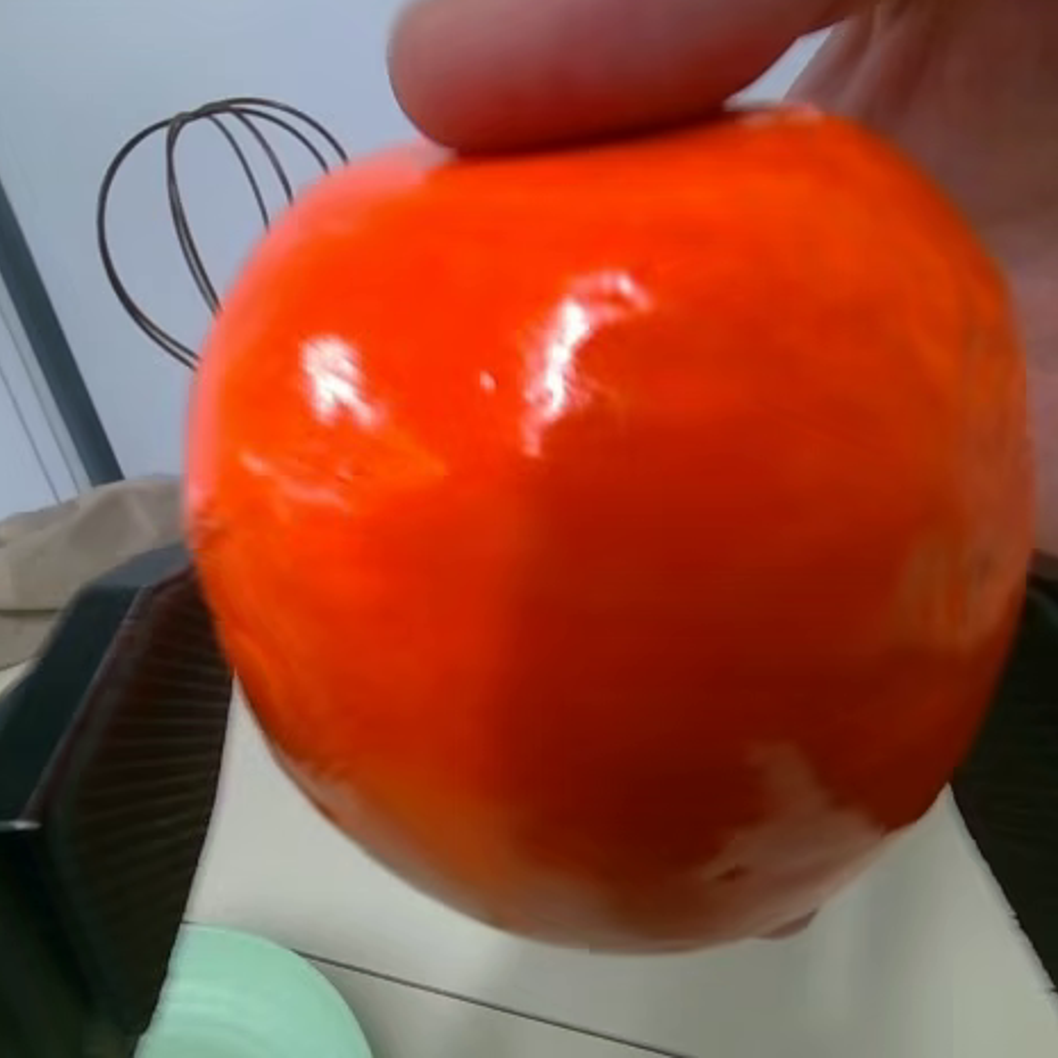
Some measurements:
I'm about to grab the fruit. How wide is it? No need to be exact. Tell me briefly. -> roughly 6 centimetres
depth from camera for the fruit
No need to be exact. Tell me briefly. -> Somewhere near 5 centimetres.
